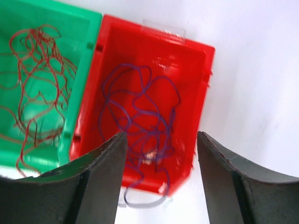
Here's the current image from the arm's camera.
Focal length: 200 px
Does the red bin at <88, 93> lie on the left-hand or right-hand side of the gripper?
left
